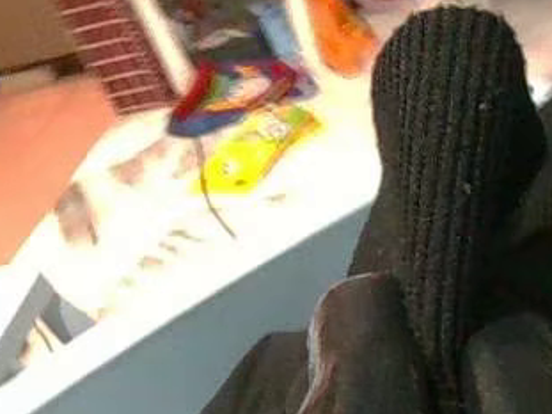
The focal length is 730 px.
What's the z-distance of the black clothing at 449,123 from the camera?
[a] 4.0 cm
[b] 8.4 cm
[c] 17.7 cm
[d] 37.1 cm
b
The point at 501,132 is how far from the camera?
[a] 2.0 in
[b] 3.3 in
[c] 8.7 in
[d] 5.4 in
b
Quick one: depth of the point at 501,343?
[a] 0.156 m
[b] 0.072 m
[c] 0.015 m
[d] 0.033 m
b
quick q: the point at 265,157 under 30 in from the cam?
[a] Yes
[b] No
b
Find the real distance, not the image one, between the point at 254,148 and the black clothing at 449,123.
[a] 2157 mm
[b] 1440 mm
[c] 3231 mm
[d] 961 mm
b
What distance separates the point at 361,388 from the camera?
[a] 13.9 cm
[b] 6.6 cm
b
